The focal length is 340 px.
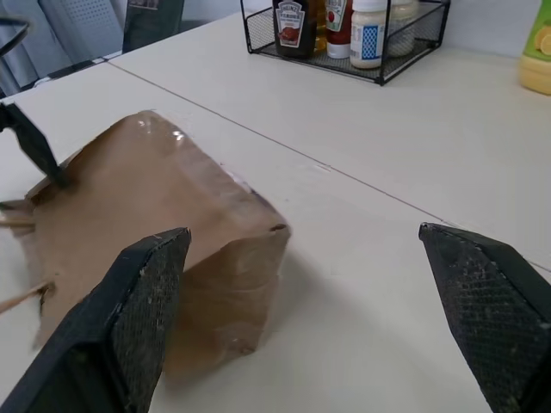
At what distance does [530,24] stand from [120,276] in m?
0.69

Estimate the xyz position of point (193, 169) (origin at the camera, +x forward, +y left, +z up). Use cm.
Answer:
(21.7, 5.0, 2.3)

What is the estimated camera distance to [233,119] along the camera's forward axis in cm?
48.8

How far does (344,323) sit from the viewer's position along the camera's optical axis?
23.4cm

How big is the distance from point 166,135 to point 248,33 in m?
0.51

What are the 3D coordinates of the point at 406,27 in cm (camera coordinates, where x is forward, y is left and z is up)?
(51.7, -21.0, 27.4)

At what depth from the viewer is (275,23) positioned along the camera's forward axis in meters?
0.61

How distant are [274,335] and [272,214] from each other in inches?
3.93

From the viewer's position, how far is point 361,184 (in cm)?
35.3

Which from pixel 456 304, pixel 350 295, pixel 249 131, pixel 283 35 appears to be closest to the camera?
pixel 456 304

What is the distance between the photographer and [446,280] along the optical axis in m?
0.09

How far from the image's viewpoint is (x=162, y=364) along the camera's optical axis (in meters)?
0.08

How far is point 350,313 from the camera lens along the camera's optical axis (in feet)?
0.79

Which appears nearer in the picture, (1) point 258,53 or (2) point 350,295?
(2) point 350,295

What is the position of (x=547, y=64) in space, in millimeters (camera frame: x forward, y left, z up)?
(440, -364, 185)

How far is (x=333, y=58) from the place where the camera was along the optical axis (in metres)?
0.61

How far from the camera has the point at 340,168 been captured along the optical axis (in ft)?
1.24

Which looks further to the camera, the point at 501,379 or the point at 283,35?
the point at 283,35

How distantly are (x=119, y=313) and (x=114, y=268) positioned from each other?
0.01m

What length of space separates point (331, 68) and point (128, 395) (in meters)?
0.60

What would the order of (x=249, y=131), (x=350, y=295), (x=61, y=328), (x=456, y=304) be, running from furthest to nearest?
(x=249, y=131), (x=350, y=295), (x=456, y=304), (x=61, y=328)

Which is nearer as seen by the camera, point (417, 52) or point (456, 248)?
point (456, 248)

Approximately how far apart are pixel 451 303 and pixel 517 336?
0.02m
